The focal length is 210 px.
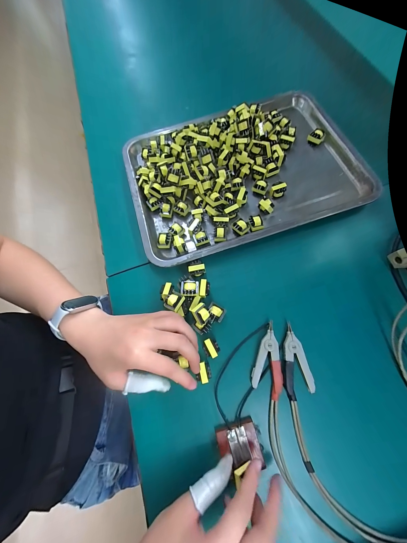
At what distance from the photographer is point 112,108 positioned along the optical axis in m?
0.724

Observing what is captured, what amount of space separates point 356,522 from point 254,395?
15.9cm

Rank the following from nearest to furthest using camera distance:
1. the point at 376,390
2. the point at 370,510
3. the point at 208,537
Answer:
the point at 208,537 < the point at 370,510 < the point at 376,390

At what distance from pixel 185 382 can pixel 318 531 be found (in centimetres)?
21.5

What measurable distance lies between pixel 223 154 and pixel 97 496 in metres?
0.604

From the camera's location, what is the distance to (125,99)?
2.191 feet

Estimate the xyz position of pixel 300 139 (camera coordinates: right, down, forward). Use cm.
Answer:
(18.5, -25.1, 39.1)

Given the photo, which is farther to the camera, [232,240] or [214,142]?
[214,142]

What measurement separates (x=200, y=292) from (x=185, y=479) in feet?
0.733

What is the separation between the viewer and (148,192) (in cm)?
34.5

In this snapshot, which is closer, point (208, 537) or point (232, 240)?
point (208, 537)

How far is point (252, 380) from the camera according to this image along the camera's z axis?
0.272 meters

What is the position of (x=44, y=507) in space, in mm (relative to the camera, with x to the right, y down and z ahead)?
(-233, 346, 303)

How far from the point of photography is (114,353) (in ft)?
0.750

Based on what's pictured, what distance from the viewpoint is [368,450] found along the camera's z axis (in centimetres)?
26.5

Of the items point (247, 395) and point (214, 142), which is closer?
point (247, 395)

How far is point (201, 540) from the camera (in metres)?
0.177

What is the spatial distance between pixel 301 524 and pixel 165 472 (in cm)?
16.0

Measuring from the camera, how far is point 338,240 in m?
0.388

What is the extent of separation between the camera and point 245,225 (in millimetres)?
326

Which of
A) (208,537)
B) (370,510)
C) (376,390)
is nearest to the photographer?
(208,537)

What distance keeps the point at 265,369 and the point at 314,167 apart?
357 mm

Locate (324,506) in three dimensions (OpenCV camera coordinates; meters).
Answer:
(0.138, 0.267, 0.234)
